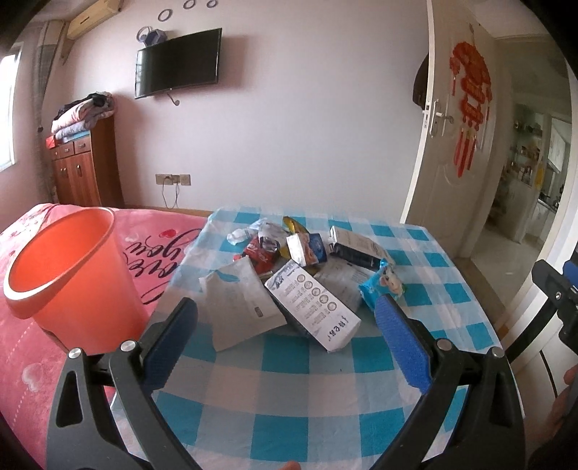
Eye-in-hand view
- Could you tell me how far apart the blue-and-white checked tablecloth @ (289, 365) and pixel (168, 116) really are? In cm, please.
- 172.8cm
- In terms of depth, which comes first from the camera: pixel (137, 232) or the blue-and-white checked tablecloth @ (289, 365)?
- The blue-and-white checked tablecloth @ (289, 365)
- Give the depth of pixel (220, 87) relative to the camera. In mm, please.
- 1197mm
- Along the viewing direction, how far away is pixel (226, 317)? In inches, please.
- 10.6in
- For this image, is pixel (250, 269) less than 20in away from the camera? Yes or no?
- Yes
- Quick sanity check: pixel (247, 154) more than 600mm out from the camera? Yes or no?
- Yes
